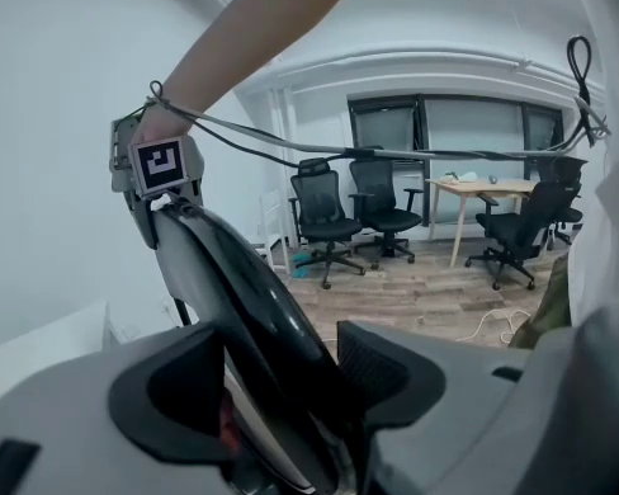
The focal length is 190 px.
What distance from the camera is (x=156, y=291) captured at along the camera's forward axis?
35.44 inches

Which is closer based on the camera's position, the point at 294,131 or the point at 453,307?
the point at 453,307

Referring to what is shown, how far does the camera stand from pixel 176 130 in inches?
6.60

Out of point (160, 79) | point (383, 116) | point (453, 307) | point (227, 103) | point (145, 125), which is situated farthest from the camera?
point (383, 116)

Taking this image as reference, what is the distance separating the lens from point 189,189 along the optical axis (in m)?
0.209

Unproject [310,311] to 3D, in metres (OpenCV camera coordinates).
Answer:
(0.011, 0.484, 1.418)

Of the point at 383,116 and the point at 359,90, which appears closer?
the point at 359,90

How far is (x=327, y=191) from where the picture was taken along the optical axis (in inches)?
79.96

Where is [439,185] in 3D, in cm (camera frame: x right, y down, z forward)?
(135.3, -60.4, 175.8)

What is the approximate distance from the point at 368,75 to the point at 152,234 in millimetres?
2756

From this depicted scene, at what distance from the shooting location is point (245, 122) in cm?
186.8

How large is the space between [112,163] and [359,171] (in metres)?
2.160

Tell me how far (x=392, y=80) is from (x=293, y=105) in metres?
1.287

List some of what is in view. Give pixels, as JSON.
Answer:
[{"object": "black panel", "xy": [246, 303]}]

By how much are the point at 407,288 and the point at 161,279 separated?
181.3cm

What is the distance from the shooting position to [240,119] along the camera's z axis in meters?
1.762

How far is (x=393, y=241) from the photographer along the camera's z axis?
205.4 centimetres

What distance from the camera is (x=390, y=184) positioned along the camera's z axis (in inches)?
82.39
